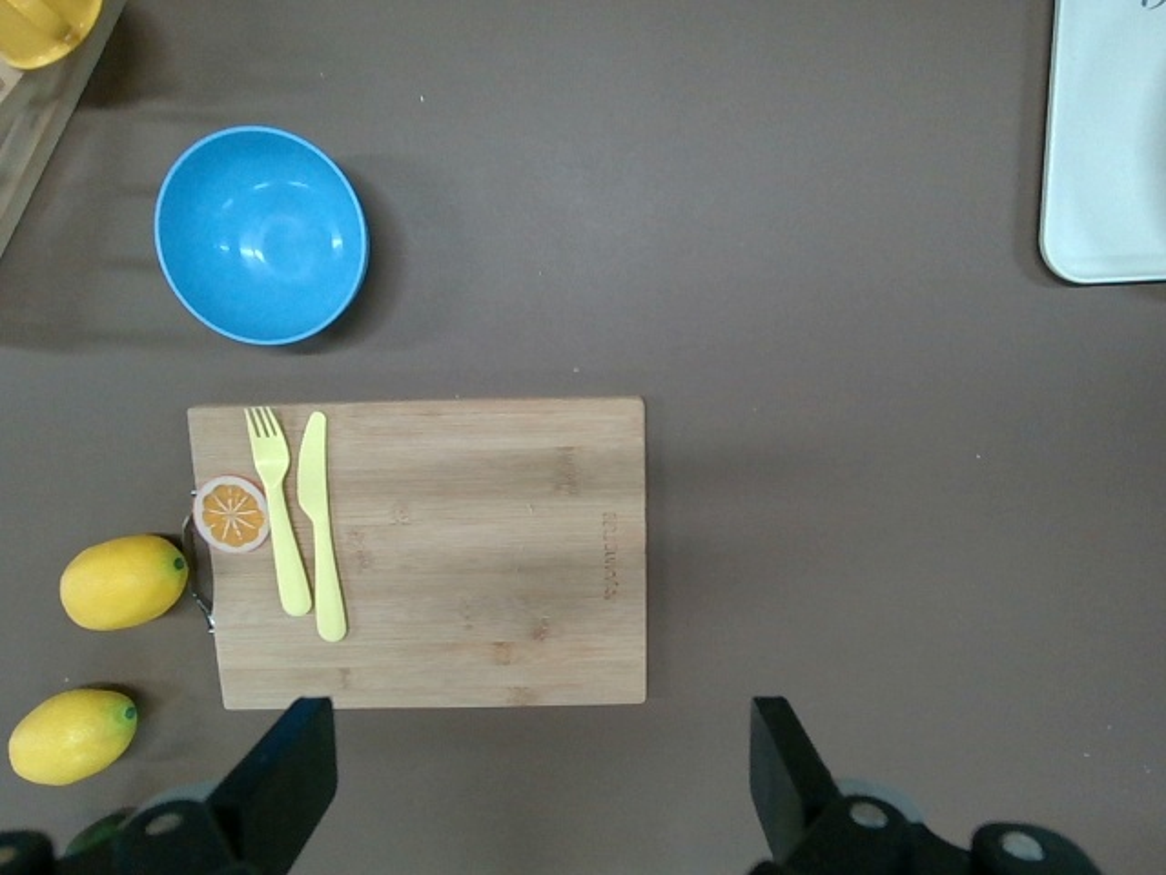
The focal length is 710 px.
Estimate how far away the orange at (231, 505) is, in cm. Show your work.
True size ~ 5.6 cm
Edge pixels: (231, 476), (231, 551)
Size in the image = 551 - 476 = 75 px
Distance = focal length * true size / size in the image = 710 * 5.6 / 75 = 53.0 cm
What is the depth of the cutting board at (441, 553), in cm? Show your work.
True size ~ 32.2 cm
Edge pixels: (212, 556), (643, 551)
Size in the image = sqrt((643 - 212)**2 + (556 - 551)**2) = 431 px
Distance = focal length * true size / size in the image = 710 * 32.2 / 431 = 53.0 cm
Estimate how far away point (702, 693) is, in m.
0.558
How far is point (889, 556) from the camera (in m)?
0.539
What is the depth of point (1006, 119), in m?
0.486
